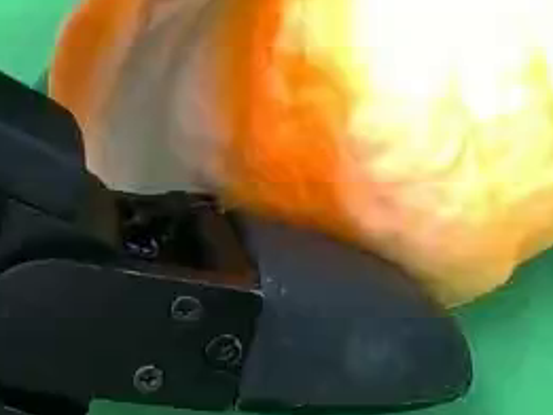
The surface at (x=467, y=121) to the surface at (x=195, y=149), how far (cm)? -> Just about 3.8 centimeters.
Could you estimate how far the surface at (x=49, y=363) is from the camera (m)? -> Depth: 0.088 meters.
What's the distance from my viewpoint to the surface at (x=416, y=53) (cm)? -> About 11.1 centimeters from the camera.
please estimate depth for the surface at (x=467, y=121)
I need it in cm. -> Close to 11.4 centimeters.
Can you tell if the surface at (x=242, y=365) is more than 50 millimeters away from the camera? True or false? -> true
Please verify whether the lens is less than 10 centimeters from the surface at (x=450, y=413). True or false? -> false
